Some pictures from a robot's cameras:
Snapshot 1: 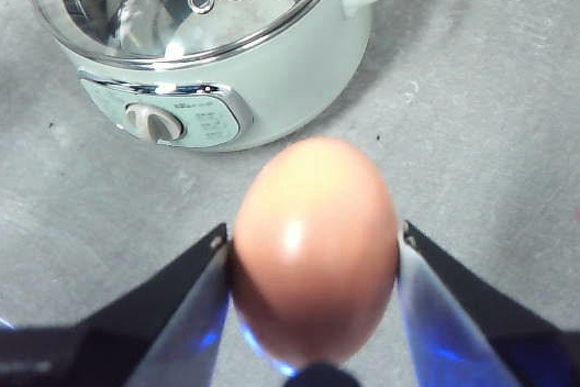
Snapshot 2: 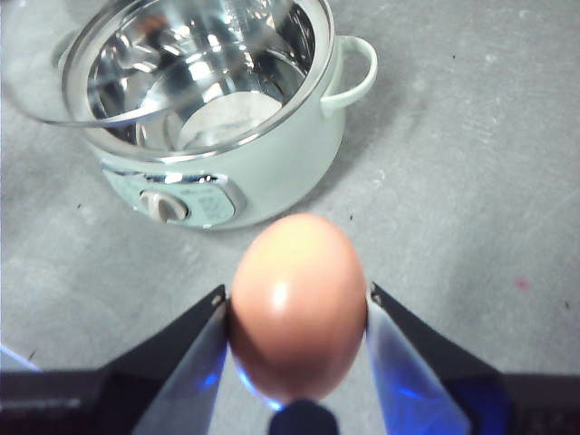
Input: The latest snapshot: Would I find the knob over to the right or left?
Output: Left.
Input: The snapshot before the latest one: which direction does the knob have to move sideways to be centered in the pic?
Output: Right.
